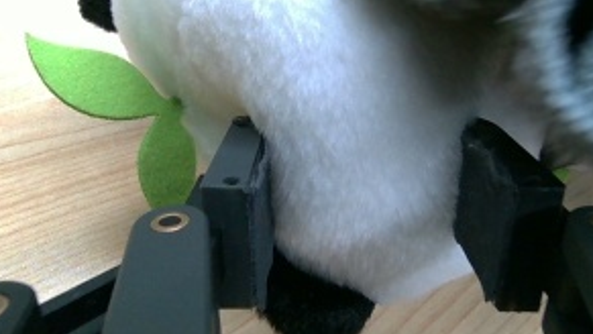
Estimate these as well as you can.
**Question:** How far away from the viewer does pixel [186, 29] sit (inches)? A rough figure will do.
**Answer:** 3in

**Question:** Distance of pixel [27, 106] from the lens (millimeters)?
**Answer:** 167mm

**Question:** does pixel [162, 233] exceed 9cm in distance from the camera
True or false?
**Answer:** false

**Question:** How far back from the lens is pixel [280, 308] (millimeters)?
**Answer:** 91mm

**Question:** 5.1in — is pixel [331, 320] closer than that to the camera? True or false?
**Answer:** true

